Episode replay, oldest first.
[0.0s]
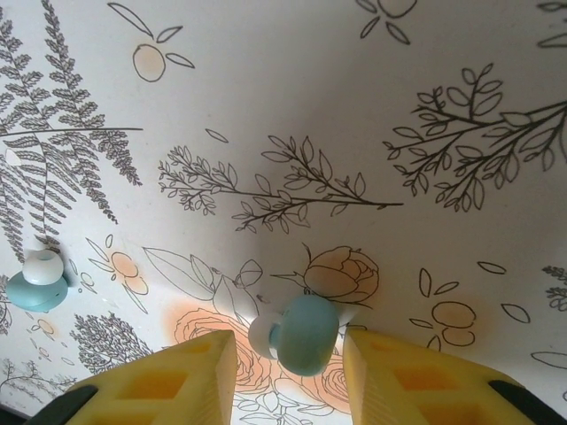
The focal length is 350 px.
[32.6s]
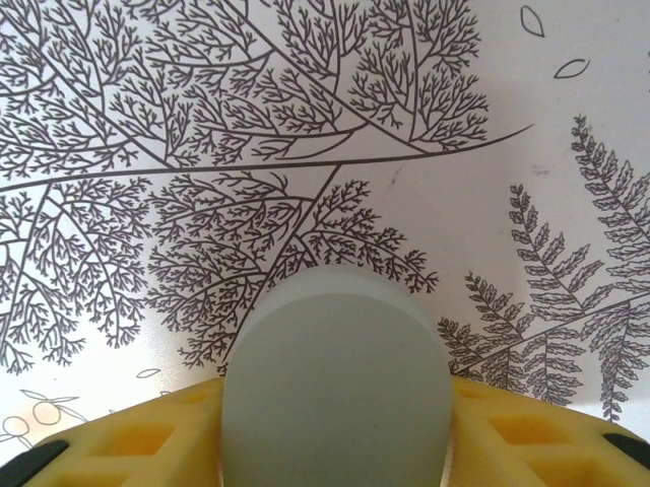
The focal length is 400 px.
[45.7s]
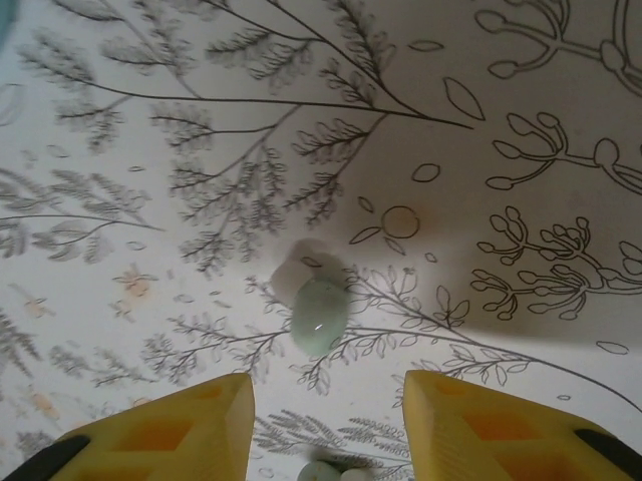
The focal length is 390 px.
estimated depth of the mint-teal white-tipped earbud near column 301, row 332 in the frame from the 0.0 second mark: 0.083m
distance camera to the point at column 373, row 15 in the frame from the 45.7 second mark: 0.079m
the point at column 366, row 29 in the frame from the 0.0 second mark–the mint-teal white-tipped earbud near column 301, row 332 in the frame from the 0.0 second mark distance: 0.065m
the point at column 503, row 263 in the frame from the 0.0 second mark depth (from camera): 0.067m
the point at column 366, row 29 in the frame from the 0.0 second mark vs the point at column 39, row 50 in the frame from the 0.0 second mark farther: the point at column 39, row 50 in the frame from the 0.0 second mark
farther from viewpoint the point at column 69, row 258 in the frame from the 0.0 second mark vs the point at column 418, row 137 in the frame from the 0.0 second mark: the point at column 69, row 258 in the frame from the 0.0 second mark
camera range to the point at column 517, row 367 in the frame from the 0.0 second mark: 0.077m
